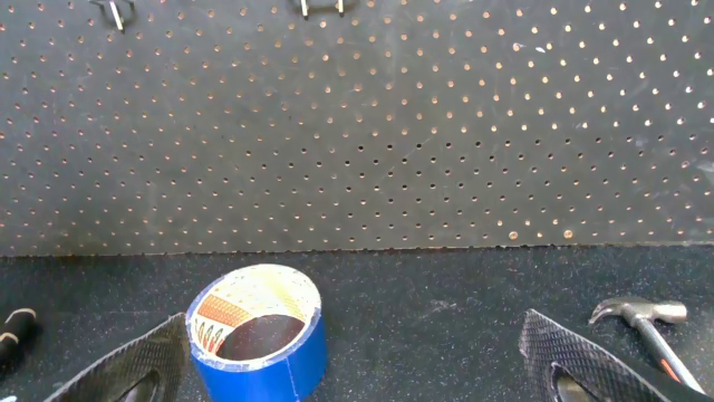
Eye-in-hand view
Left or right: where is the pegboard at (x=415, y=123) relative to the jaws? From what I can see, right.
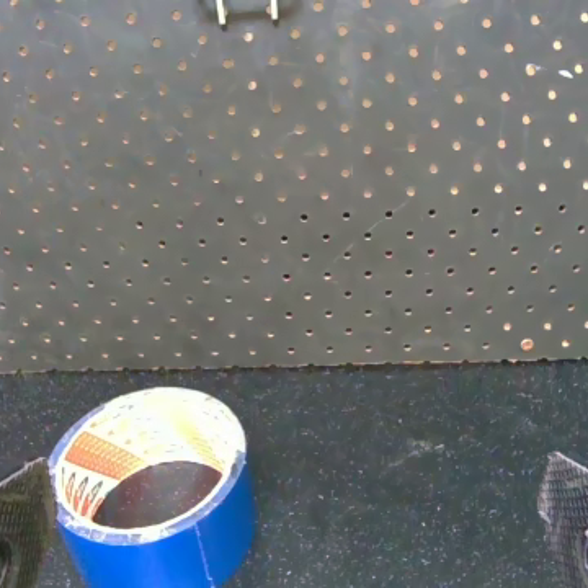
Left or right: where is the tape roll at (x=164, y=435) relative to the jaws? From what I can see, left.
